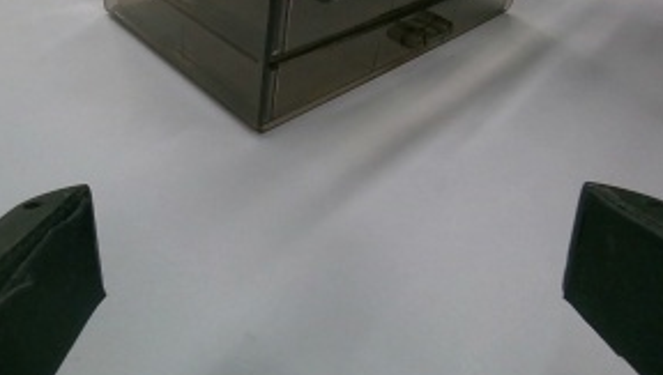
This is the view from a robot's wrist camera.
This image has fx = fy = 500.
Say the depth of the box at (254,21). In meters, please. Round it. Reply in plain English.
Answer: The distance between the lens and the box at (254,21) is 0.19 meters.
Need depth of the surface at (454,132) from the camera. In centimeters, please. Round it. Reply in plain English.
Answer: The range from the camera to the surface at (454,132) is 25 centimeters.
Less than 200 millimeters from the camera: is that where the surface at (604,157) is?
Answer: no
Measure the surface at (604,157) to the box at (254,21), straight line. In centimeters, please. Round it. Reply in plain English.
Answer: The distance separating the surface at (604,157) and the box at (254,21) is roughly 18 centimeters.
